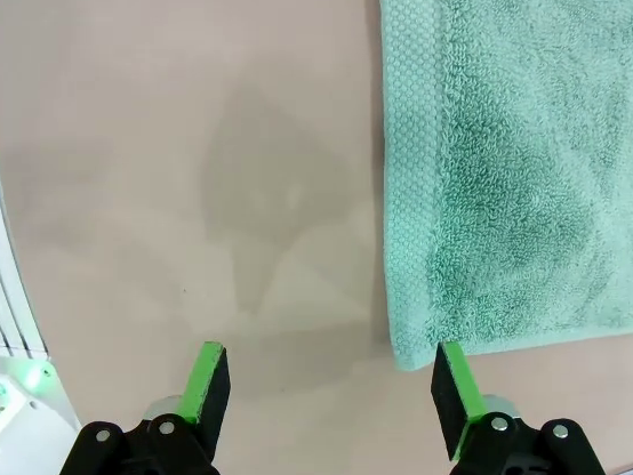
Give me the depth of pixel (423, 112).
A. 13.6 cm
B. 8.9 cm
A
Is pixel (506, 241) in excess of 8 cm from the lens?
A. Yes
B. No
A
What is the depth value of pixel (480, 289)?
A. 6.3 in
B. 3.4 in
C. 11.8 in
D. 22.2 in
A
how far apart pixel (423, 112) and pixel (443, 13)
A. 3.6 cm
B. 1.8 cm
A
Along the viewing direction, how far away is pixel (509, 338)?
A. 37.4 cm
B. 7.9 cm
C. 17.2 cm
C
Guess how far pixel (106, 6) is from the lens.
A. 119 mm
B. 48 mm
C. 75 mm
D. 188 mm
A
